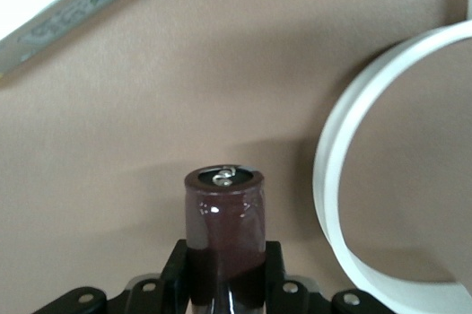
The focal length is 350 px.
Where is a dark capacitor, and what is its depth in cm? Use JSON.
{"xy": [225, 249], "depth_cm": 12.2}
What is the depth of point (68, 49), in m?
0.175
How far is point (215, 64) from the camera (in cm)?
17.9
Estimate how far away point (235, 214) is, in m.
0.120
